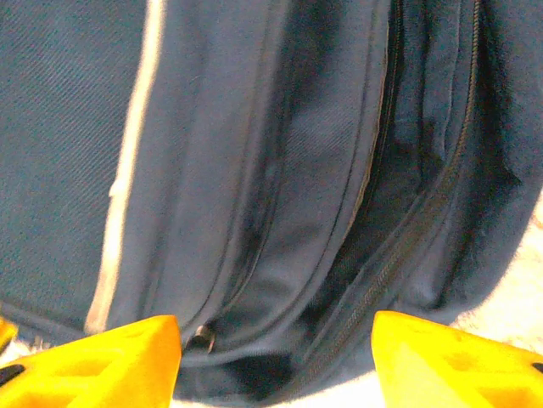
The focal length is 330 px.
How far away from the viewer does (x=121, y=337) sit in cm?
7.7

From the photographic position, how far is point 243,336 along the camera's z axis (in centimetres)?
13.9

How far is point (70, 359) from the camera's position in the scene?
0.228 ft

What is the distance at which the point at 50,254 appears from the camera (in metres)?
0.146

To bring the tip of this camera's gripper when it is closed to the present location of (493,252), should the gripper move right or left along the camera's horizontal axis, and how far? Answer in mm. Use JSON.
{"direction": "right", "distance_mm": 83}

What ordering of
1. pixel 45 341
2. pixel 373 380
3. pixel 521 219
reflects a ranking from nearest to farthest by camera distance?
pixel 521 219 < pixel 45 341 < pixel 373 380

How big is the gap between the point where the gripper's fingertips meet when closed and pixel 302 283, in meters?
0.036

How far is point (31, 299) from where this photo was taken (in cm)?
14.9

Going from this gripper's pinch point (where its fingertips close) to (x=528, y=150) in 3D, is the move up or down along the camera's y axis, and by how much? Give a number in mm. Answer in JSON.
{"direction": "up", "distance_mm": 55}

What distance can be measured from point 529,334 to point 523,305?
1.4cm

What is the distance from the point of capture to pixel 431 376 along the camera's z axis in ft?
0.201

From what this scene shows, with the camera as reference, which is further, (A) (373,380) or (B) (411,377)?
(A) (373,380)

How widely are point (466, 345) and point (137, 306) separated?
4.56 inches

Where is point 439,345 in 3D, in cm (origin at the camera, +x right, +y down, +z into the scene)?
(3.6, 3.1, 7.1)

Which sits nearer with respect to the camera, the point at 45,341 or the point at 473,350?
the point at 473,350

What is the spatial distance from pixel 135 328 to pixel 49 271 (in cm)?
9.1

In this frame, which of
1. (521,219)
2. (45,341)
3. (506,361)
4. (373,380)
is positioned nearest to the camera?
(506,361)

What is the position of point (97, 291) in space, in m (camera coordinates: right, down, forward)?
(-0.075, 0.037, 0.140)

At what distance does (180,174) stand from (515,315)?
181 millimetres

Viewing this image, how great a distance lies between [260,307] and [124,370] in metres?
0.076

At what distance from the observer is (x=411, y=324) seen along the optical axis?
0.082 metres

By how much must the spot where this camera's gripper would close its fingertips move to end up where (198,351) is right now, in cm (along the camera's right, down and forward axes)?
(-3.3, 2.8, 4.9)

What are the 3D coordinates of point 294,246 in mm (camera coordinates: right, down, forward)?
(8, 17, 128)

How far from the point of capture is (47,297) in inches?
5.79

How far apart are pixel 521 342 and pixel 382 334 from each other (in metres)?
0.134

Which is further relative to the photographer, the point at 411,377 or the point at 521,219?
the point at 521,219

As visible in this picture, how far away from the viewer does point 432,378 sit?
0.200 ft
